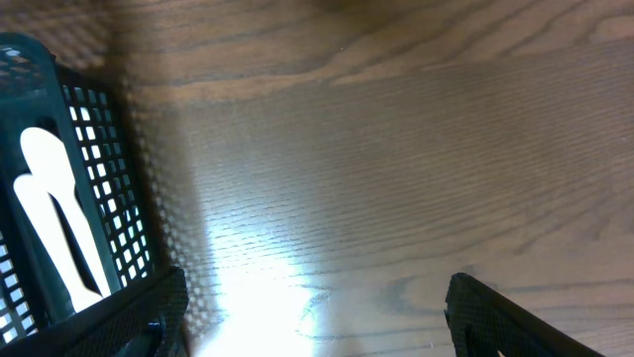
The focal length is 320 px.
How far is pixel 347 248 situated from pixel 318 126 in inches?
4.35

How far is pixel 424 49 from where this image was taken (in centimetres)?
26.1

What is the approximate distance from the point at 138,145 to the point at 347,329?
9.69 inches

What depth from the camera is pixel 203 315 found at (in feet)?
0.95

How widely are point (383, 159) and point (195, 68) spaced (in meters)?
0.17

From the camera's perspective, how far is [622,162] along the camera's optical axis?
290 millimetres

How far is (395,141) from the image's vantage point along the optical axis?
27.3 centimetres

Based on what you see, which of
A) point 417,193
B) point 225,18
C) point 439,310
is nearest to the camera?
point 225,18

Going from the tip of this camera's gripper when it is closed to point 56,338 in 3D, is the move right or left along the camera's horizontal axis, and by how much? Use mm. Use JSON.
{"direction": "left", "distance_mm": 44}

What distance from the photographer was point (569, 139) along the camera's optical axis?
0.28m

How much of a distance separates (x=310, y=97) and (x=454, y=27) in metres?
0.13

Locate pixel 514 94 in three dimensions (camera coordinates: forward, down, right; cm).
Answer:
(27.3, -7.0, 17.2)

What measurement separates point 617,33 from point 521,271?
221 millimetres

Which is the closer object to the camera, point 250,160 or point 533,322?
point 533,322

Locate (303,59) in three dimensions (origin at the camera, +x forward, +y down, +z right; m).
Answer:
(0.256, -0.093, -0.008)

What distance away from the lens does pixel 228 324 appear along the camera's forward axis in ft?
0.96

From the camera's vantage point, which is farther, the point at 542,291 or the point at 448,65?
the point at 542,291

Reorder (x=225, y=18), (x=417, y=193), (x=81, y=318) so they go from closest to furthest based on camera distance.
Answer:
(x=81, y=318) → (x=225, y=18) → (x=417, y=193)

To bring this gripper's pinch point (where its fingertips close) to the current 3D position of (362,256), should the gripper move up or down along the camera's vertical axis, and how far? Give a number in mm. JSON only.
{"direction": "down", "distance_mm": 36}

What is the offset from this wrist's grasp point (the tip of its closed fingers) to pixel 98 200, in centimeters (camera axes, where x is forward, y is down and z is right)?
(10.0, -2.0, -13.2)

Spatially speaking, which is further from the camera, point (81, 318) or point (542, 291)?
point (542, 291)

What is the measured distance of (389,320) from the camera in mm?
303

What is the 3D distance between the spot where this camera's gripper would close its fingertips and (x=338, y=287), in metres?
0.21

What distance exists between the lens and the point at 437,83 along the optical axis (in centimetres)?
26.7

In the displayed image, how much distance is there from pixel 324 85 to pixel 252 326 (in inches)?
8.81

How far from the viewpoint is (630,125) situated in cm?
28.4

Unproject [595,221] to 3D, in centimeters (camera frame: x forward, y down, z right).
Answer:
(29.9, 4.2, 26.5)
